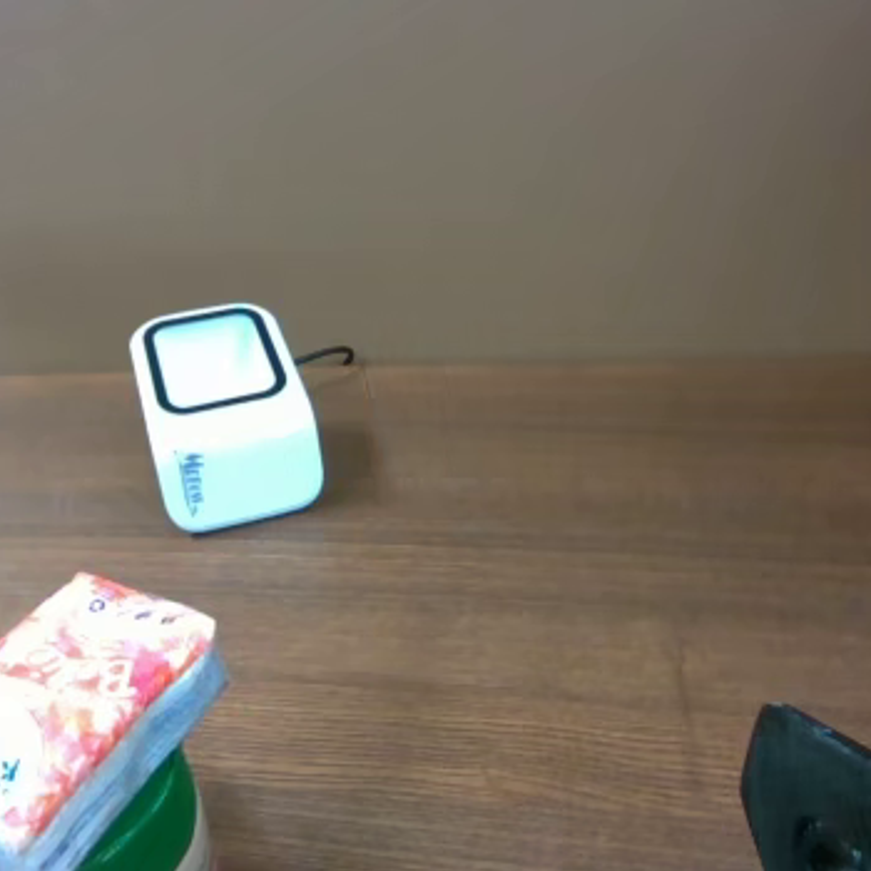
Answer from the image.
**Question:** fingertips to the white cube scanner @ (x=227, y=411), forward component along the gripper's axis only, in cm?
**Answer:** 32.8 centimeters in the pointing direction.

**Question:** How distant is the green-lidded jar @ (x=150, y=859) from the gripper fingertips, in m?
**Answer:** Around 0.126 meters to the green-lidded jar @ (x=150, y=859).

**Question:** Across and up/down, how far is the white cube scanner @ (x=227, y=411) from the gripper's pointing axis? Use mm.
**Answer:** Move 71 millimeters to the left and 92 millimeters down.

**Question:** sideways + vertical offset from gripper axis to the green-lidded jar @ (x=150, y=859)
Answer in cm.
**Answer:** The in-plane displacement from the gripper axis to the green-lidded jar @ (x=150, y=859) amounts to 4.9 centimeters to the left and 9.9 centimeters down.

